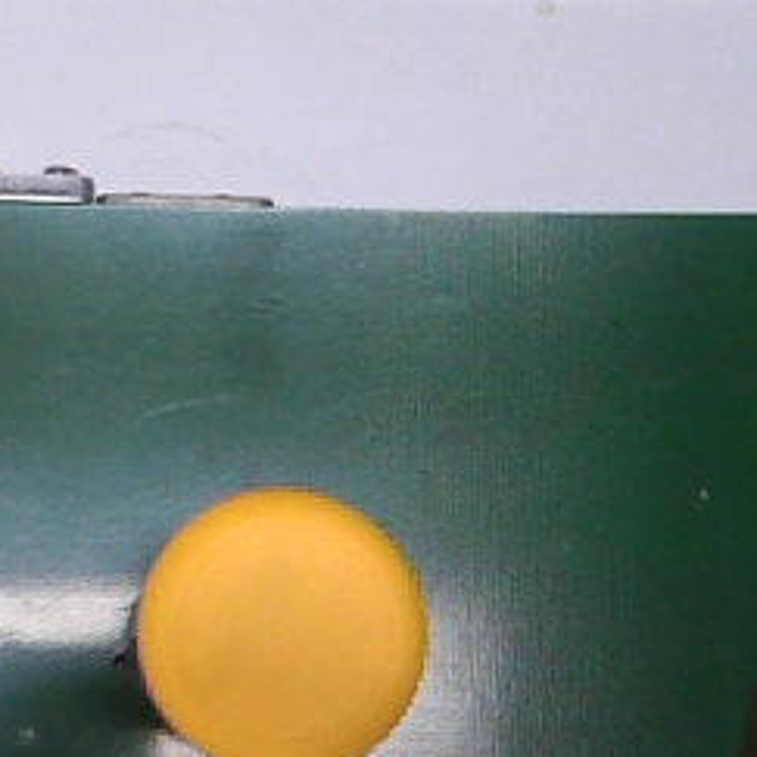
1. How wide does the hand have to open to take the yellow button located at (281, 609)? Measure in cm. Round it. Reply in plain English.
Best guess: 3 cm.
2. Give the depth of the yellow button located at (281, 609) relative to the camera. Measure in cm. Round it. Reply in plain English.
18 cm from the camera.
